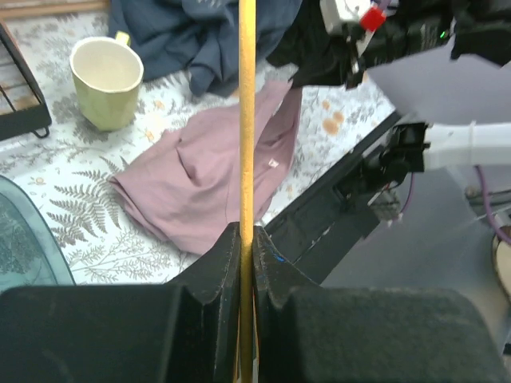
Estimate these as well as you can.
Question: How much is the width of the cream mug located at (107, 68) (inches)?
Answer: That'd be about 3.2 in.

Question: Depth of the cream mug located at (107, 68) from the viewer (inches)?
Answer: The cream mug located at (107, 68) sits about 15.9 in away.

Question: please estimate depth for the pink fabric located at (180, 189)
In inches, please.
Answer: Its depth is about 16.7 in.

